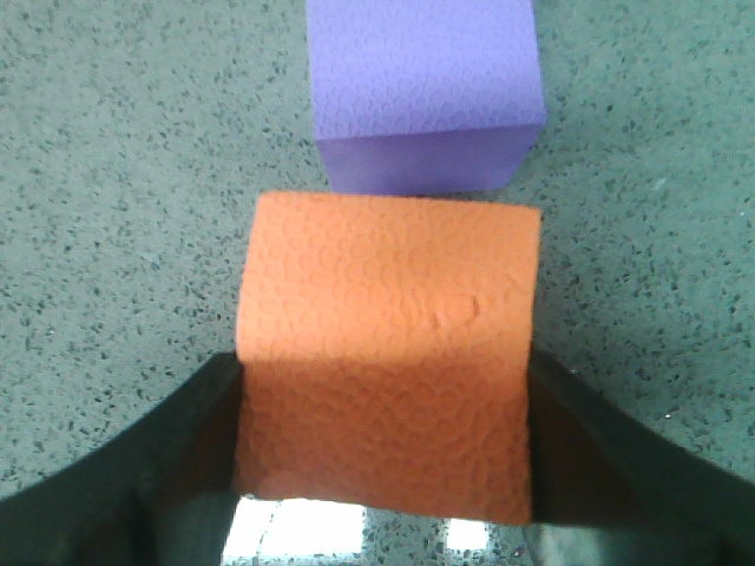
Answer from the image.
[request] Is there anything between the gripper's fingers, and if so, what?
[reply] Yes, an orange block is between the dark fingers.
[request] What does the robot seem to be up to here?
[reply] Picking up or moving blocks
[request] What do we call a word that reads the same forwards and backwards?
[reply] A palindrome
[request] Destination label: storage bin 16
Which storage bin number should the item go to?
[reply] It should go to storage bin 16.
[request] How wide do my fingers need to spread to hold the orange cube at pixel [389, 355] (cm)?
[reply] around 5 cm
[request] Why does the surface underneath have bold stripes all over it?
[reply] It's speckled, not striped
